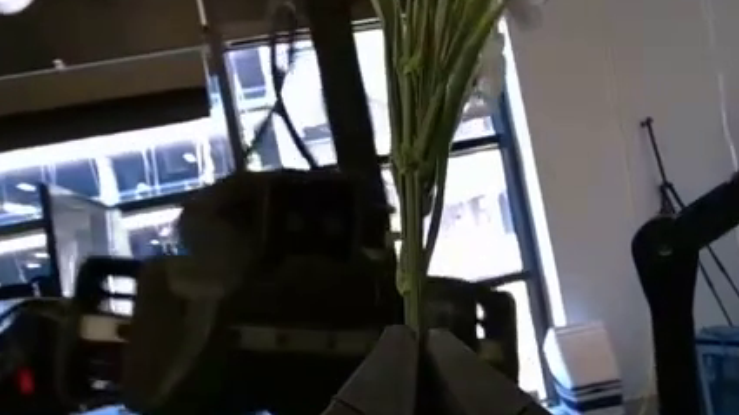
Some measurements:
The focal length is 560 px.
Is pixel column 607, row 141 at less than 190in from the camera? Yep.
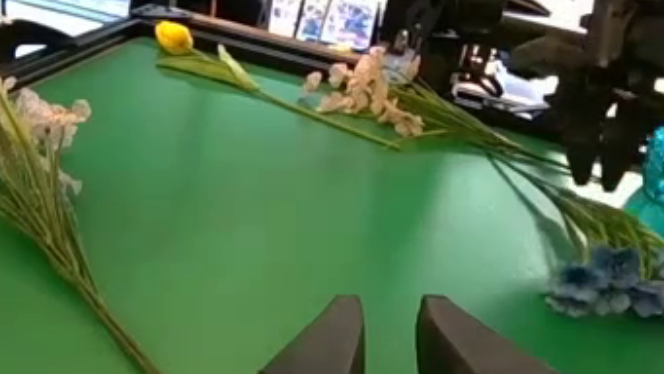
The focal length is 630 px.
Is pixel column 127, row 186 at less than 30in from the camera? Yep.
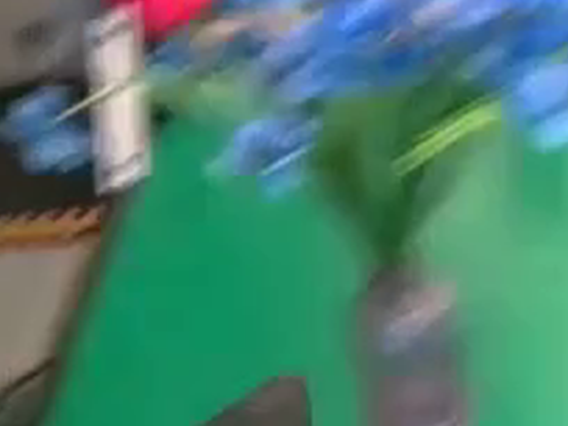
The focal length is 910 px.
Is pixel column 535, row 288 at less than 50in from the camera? Yep.
